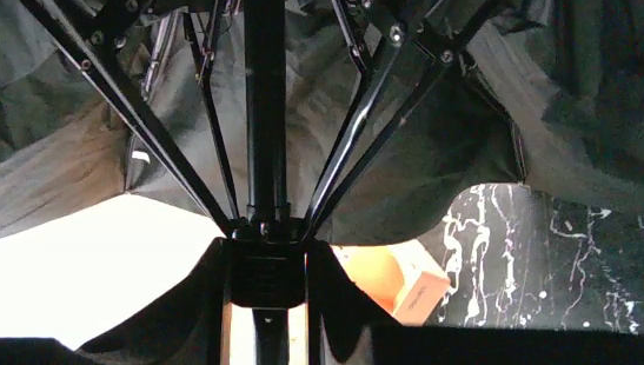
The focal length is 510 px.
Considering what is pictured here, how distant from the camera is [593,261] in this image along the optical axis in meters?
0.42

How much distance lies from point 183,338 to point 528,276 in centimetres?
45.5

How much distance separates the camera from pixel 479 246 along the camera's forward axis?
0.54 metres

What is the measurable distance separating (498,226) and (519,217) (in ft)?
0.09

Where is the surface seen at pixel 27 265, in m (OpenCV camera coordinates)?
(-0.434, 0.122, 0.727)

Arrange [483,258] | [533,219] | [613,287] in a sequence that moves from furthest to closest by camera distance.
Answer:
[483,258] → [533,219] → [613,287]

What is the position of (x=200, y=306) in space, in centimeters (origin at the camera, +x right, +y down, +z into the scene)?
(-2.2, 2.3, 9.2)

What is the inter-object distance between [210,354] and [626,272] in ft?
1.33

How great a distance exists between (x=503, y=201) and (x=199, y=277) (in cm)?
47.6

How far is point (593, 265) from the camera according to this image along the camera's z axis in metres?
0.42

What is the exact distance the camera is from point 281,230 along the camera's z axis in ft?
0.41

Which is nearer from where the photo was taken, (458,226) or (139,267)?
(458,226)

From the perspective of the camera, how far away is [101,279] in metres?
0.77

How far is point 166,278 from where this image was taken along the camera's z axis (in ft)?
2.66

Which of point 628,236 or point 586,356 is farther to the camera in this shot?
point 628,236

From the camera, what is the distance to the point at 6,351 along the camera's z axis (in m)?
0.03

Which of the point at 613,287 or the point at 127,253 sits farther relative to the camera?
the point at 127,253

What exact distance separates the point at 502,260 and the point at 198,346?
47.7 centimetres

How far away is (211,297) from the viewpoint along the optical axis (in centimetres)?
9.8

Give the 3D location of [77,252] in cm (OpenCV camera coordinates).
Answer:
(-37.7, 10.8, 76.4)

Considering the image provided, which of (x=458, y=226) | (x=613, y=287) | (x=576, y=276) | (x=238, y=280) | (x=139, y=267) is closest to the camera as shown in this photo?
(x=238, y=280)

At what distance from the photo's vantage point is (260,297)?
0.13m
